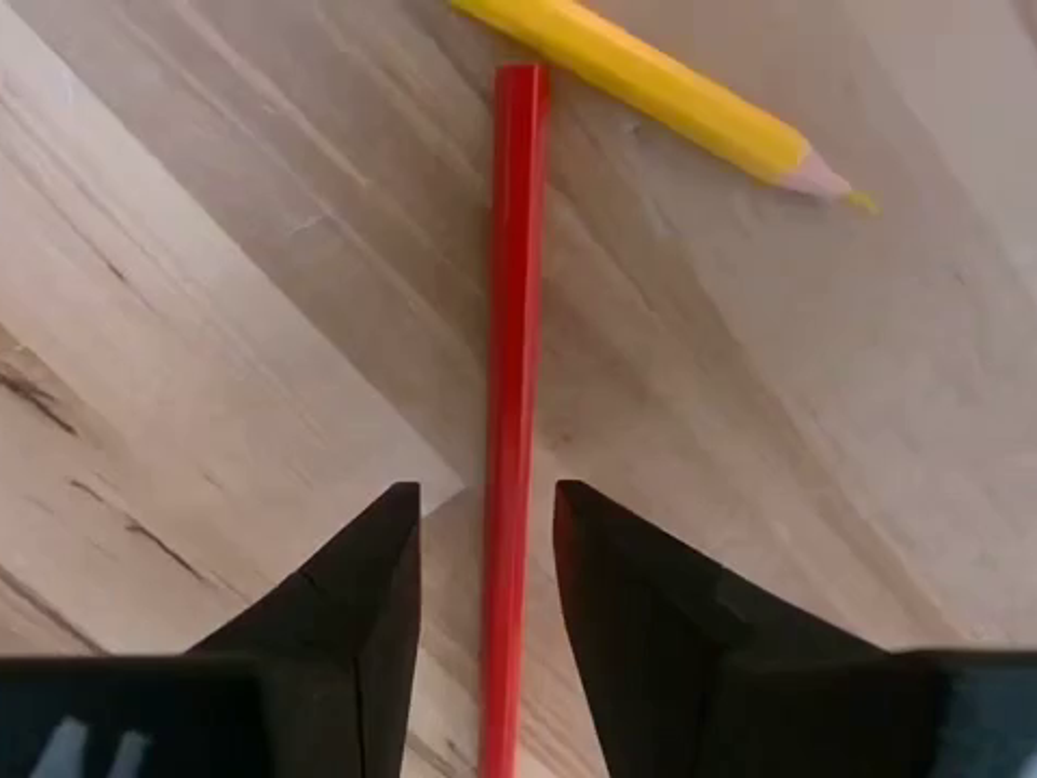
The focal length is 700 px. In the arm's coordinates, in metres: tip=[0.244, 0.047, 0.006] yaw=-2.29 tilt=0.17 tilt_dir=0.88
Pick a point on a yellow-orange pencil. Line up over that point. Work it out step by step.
Yellow-orange pencil: at (660, 94)
Spot straight below the gripper: (505, 472)
Gap right in the picture: about 0.019 m
Gap up in the picture: about 0.060 m
Picture right, in the arm's axes = (cos(yaw), sin(yaw)) = (cos(-2.29), sin(-2.29)) = (-0.659, -0.752)
Picture up, in the arm's axes = (-sin(yaw), cos(yaw)) = (0.752, -0.659)
Move = gap right * picture right + gap up * picture up = 0.019 * (-0.659, -0.752) + 0.060 * (0.752, -0.659) = (0.033, -0.054) m
New position = tip + move = (0.244, 0.047) + (0.033, -0.054) = (0.277, -0.007) m
Length of the move = sqrt(0.033^2 + (-0.054)^2) = 0.063 m
Lined up to begin with (within 0.02 m)? 0.063 >= 0.02, so no
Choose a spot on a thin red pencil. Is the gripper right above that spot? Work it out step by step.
Thin red pencil: at (515, 368)
Spot straight below the gripper: (505, 472)
Gap right in the picture: about 0.001 m
Gap up in the picture: about 0.019 m
Picture right, in the arm's axes = (cos(yaw), sin(yaw)) = (cos(-2.29), sin(-2.29)) = (-0.659, -0.752)
Picture up, in the arm's axes = (-sin(yaw), cos(yaw)) = (0.752, -0.659)
Move = gap right * picture right + gap up * picture up = 0.001 * (-0.659, -0.752) + 0.019 * (0.752, -0.659) = (0.014, -0.013) m
New position = tip + move = (0.244, 0.047) + (0.014, -0.013) = (0.258, 0.034) m
Length of the move = sqrt(0.014^2 + (-0.013)^2) = 0.019 m
Lined up (within 0.02 m)? 0.019 < 0.02, so yes
